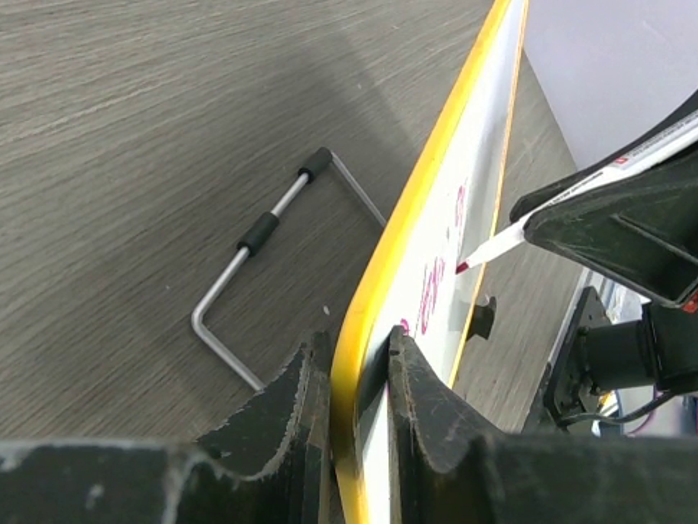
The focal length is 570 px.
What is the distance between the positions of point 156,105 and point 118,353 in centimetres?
12.1

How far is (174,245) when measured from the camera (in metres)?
0.260

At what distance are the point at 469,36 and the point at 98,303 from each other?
48.4 cm

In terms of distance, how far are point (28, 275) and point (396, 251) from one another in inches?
6.00

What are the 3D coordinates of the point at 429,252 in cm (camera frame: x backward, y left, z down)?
(-17.0, -2.4, -0.3)

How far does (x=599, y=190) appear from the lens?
9.08 inches

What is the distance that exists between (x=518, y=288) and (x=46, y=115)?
1.294 feet

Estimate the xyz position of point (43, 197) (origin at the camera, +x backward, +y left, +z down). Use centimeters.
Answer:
(-22.4, 11.9, -2.5)

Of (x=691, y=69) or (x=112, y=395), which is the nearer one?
(x=112, y=395)

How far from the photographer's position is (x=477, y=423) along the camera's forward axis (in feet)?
0.284

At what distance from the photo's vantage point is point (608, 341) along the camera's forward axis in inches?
20.26

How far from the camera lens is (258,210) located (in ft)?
0.995

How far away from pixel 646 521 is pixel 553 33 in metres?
0.750

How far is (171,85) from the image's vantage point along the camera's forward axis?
285mm

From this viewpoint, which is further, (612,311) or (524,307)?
(612,311)

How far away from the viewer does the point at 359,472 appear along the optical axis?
13.8 centimetres

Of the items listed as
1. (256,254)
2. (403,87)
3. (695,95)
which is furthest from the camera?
(403,87)

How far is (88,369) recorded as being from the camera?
218mm

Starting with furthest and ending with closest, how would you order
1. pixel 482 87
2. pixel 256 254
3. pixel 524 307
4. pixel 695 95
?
pixel 524 307 → pixel 256 254 → pixel 695 95 → pixel 482 87

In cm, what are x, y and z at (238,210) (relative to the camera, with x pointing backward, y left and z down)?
(-29.3, 5.7, -2.6)

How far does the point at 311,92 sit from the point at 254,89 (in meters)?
0.049

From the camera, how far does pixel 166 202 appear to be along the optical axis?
26.4 cm

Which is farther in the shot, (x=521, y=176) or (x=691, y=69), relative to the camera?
(x=691, y=69)
